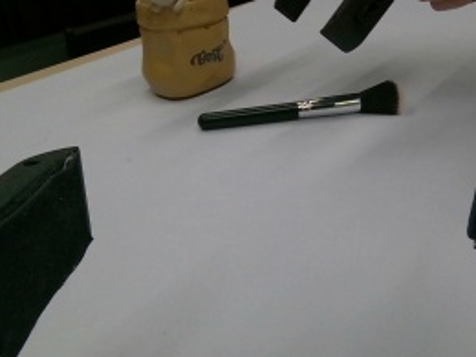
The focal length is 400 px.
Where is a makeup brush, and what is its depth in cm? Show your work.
Pixel: (376, 101)
Edges: (206, 112), (398, 97)
Apparent size = sqrt((398 - 206)^2 + (112 - 97)^2) = 193 px
Physical size ≈ 14.0 cm
Depth = focal length * physical size / apparent size = 400 * 14.0 / 193 = 29.0 cm
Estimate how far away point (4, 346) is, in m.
0.066
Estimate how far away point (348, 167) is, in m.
0.242
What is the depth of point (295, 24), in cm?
50.7
